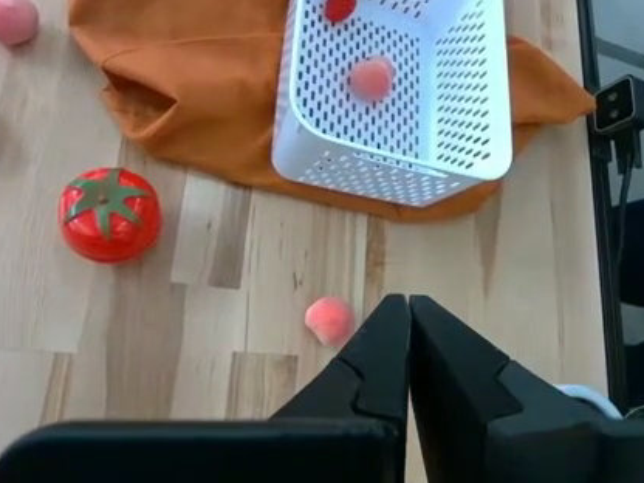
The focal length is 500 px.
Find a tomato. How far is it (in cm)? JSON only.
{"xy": [110, 219], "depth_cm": 27.0}
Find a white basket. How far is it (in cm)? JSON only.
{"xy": [420, 14], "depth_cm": 43.0}
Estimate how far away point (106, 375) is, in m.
0.294
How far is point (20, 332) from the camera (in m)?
0.283
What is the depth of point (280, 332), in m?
0.339
